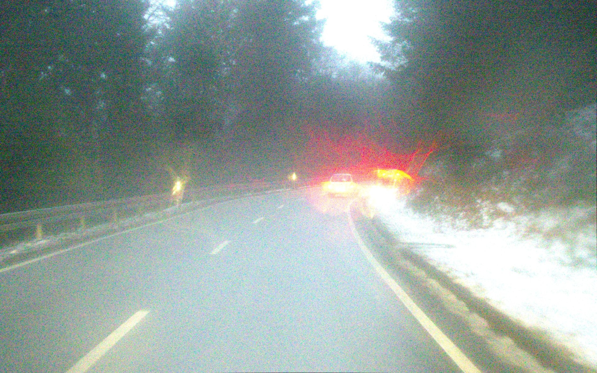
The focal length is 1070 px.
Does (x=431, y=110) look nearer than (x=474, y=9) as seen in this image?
No

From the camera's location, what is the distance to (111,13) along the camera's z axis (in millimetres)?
59396

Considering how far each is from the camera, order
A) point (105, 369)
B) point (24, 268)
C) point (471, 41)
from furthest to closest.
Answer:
point (471, 41) > point (24, 268) > point (105, 369)

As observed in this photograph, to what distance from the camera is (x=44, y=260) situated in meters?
18.3

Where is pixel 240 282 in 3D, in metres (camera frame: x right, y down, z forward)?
(-0.80, 1.41, 15.19)

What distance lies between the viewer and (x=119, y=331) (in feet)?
33.3

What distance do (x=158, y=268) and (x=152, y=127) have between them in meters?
42.3

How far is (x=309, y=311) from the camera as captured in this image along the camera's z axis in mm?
11850

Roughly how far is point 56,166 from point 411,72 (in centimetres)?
1951

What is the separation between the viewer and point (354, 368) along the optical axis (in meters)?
8.37

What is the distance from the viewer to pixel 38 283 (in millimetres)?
14962

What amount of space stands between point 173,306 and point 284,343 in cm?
278

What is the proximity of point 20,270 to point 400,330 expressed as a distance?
7.98m

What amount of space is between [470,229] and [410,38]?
28.0 metres

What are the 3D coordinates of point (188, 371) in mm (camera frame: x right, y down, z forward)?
(-836, 1456, 8279)

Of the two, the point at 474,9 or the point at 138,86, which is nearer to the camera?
the point at 474,9

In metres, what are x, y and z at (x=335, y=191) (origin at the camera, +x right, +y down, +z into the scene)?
(2.29, 0.51, 61.60)

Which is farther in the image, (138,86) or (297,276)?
(138,86)

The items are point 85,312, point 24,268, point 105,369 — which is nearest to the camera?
point 105,369

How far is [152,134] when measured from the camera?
58992 millimetres

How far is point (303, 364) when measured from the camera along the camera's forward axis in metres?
8.59

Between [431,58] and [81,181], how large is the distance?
1637cm

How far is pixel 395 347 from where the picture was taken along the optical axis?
9394 mm
